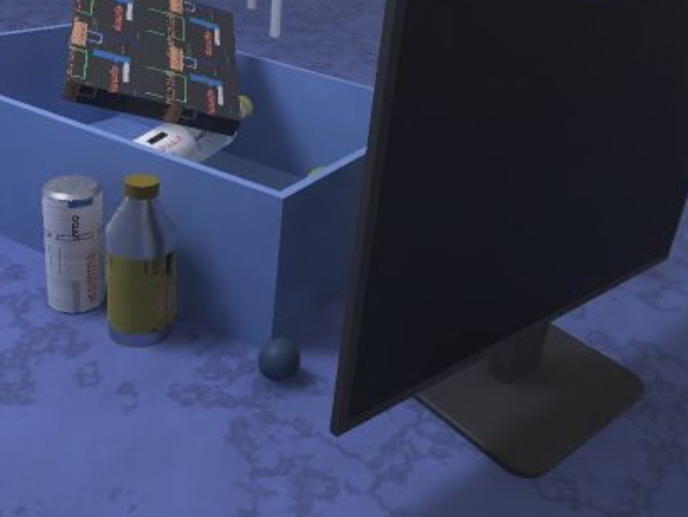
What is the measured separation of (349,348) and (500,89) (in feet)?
0.67

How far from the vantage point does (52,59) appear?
1115 millimetres

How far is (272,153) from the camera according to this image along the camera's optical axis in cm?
113.8

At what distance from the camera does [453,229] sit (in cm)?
51.9

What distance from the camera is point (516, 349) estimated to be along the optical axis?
2.285 ft

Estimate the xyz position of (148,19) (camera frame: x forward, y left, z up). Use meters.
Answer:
(0.935, 0.251, 0.309)

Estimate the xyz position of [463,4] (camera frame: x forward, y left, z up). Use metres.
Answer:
(0.421, -0.073, 0.154)

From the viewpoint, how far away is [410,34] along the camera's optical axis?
0.40m

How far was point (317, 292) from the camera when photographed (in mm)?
795

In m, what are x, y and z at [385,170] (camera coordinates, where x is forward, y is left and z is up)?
(0.442, -0.026, 0.054)

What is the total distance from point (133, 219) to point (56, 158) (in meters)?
0.18

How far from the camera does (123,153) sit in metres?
0.74

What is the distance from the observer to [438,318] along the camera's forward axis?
55.8cm

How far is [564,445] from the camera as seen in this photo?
25.51 inches
